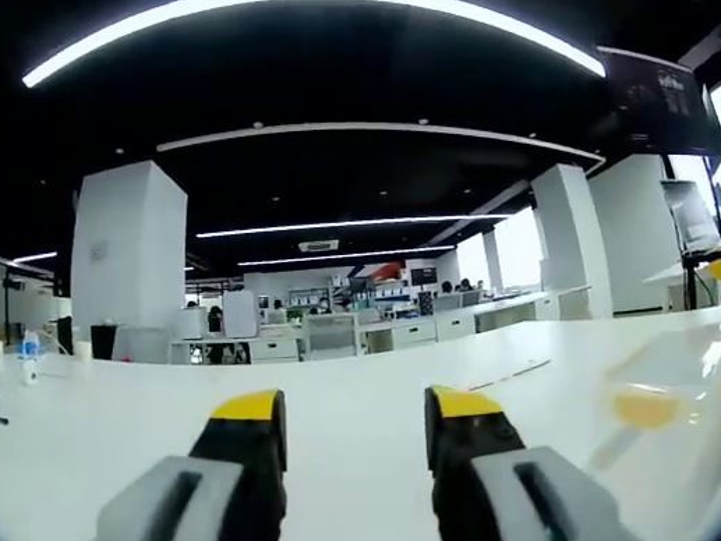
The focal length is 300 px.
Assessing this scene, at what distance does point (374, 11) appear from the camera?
147.4cm

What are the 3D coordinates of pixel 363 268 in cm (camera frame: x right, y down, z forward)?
(5.0, -3.8, 526.1)

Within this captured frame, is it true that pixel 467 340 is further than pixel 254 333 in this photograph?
No

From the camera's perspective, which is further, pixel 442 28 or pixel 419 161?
pixel 419 161

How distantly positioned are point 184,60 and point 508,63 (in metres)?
2.786

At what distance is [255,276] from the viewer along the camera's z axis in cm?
503.3

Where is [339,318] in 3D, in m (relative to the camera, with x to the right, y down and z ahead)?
(-0.170, 0.396, 2.396)

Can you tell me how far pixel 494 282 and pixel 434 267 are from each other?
4.148 ft

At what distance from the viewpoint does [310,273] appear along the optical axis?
516.5 cm

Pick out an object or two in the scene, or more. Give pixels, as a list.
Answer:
- white table (108, 437)
- clear storage box (672, 388)
- yellow latch (644, 410)

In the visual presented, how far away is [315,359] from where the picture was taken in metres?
2.353

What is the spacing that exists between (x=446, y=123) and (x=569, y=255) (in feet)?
8.922

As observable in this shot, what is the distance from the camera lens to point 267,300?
16.325 ft

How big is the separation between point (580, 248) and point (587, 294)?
67.0cm

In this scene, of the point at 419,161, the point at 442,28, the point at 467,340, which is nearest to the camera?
the point at 467,340

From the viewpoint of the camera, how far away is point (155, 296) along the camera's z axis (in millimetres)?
2363

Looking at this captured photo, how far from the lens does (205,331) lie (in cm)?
240.1

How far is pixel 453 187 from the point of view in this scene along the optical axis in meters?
4.401
